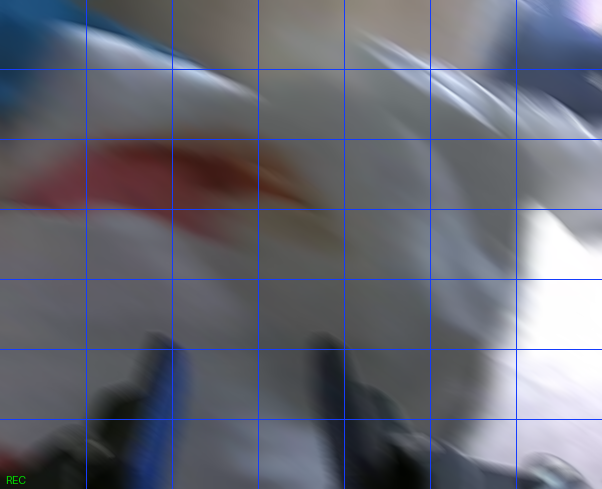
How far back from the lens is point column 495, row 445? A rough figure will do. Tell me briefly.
15 in from the camera.

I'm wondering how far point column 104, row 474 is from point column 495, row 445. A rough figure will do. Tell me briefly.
That's roughly 15 in.

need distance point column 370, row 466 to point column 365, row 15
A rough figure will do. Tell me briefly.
Somewhere around 18 in.

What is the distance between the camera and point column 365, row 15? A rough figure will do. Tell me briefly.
Point column 365, row 15 sits about 17 in away.

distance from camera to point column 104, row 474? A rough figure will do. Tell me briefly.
I'd say 3 in.

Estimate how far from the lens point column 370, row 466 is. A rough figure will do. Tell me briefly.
Estimated at 3 in.

